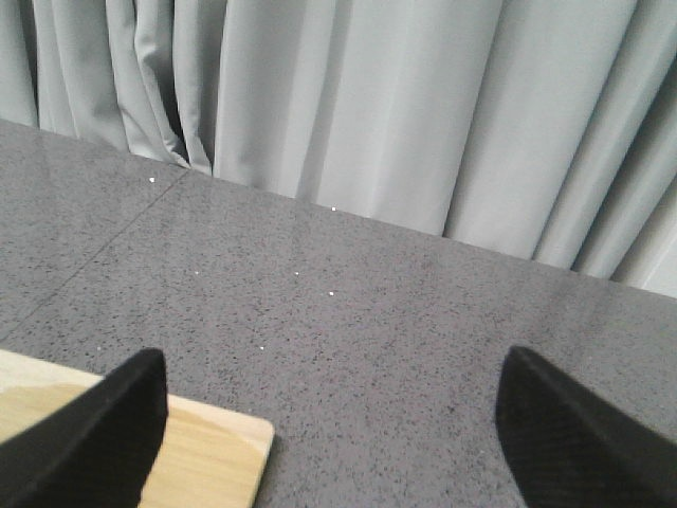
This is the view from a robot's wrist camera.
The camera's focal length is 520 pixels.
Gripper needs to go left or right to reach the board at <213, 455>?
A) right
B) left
B)
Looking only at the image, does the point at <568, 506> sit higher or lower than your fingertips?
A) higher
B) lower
B)
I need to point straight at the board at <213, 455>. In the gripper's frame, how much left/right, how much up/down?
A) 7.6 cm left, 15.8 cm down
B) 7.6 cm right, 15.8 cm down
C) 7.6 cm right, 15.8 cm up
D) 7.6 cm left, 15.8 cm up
A)
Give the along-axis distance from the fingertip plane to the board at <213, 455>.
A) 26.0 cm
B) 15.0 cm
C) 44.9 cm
B)
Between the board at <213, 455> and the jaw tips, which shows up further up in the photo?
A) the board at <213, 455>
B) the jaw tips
B)
